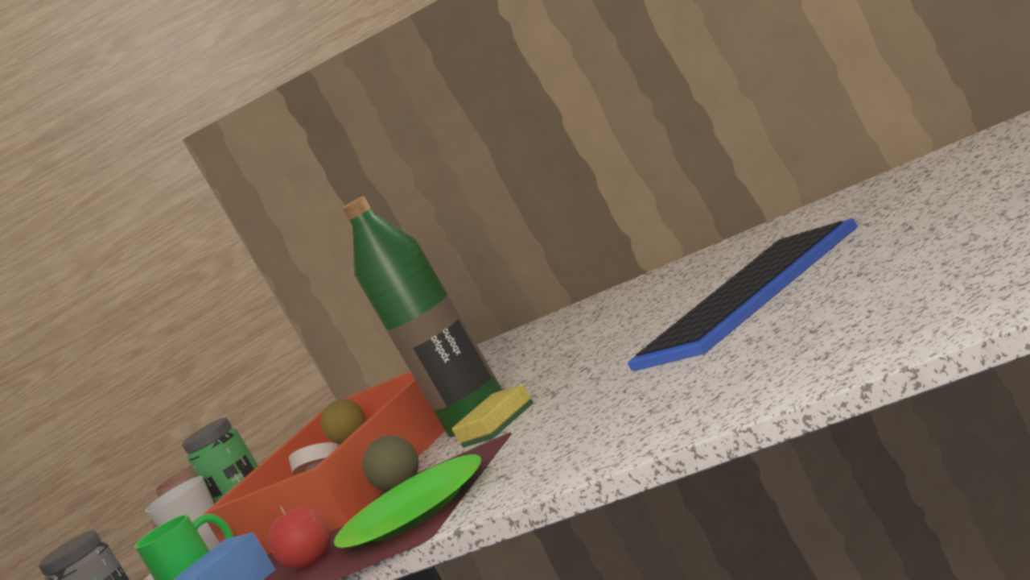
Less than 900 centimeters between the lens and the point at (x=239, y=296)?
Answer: yes
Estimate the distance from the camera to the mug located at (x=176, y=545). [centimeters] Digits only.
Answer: 258
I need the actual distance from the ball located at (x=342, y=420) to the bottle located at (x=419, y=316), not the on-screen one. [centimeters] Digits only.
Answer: 18
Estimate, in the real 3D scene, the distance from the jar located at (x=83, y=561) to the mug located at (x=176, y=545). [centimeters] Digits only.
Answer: 12
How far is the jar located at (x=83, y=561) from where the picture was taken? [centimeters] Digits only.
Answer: 251
